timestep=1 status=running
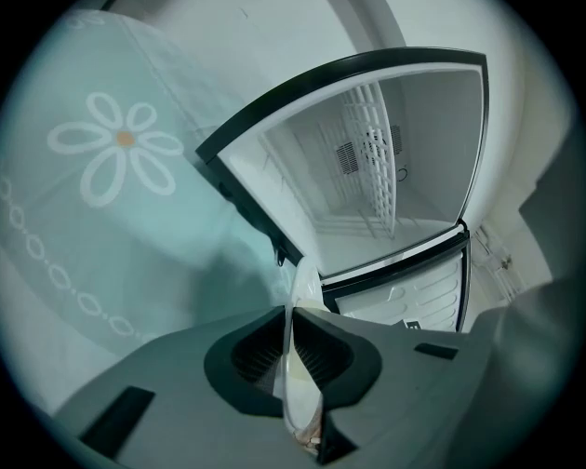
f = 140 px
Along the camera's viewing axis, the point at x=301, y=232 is 0.323m out.
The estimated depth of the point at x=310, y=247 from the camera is 0.351m.
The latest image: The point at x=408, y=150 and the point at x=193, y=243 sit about 0.553m from each other.
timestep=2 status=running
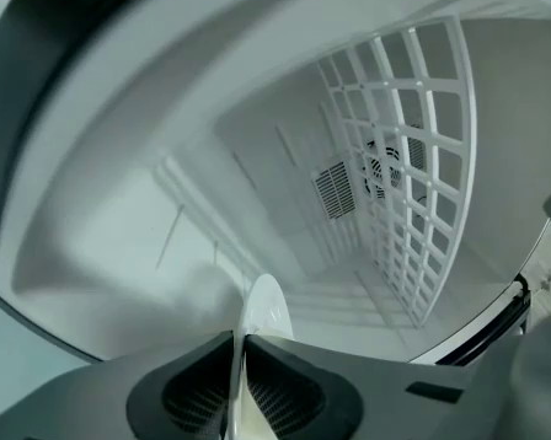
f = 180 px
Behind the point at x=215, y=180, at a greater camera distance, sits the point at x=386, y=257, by 0.048m.
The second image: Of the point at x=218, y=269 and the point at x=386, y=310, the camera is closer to the point at x=218, y=269.
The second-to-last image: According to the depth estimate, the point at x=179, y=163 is 0.137m from the camera.
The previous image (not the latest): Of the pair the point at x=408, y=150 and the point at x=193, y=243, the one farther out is the point at x=408, y=150.
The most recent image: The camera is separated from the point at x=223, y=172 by 0.227m.
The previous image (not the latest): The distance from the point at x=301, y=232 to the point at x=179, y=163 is 0.263m.
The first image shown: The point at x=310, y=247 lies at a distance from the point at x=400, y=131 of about 0.408m.
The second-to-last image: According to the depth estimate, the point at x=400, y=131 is 0.276m from the camera.
